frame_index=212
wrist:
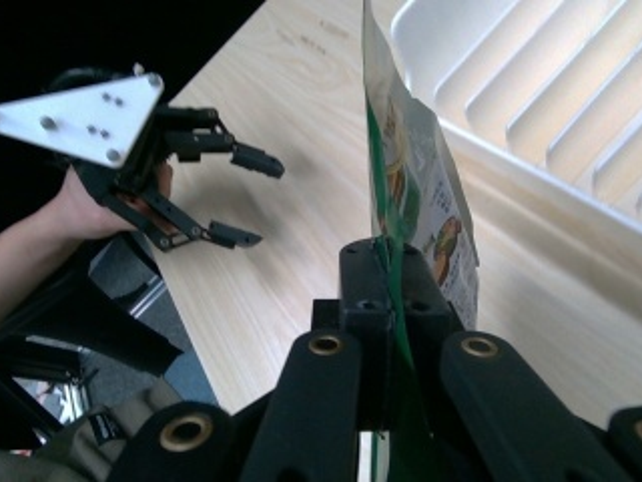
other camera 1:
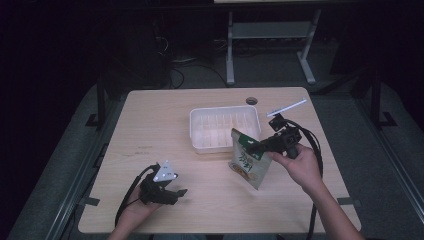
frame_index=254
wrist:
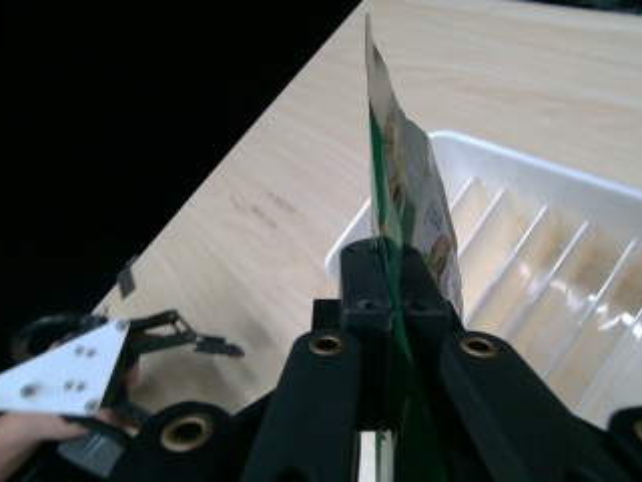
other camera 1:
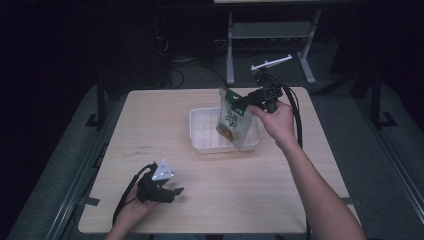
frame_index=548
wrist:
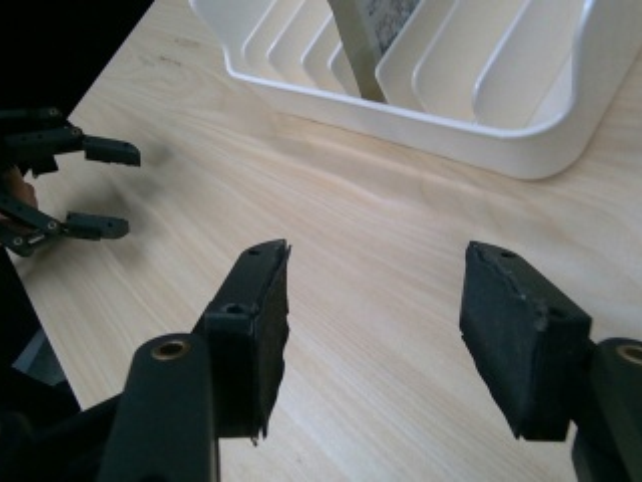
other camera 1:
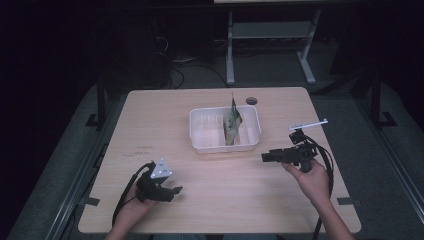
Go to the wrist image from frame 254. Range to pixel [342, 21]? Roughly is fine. 630 millimeters
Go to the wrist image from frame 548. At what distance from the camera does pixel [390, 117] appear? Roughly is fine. 207 millimeters
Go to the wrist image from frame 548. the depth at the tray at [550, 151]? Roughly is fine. 172 millimeters
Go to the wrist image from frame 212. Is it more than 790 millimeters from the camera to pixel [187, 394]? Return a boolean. false
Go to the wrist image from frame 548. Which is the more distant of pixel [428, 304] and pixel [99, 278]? pixel [99, 278]
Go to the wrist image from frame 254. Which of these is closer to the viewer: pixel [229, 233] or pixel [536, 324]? pixel [536, 324]
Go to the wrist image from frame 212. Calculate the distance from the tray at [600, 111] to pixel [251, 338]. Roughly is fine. 272 millimeters
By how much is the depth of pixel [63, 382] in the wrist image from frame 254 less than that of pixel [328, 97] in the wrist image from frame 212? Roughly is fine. 133 millimeters
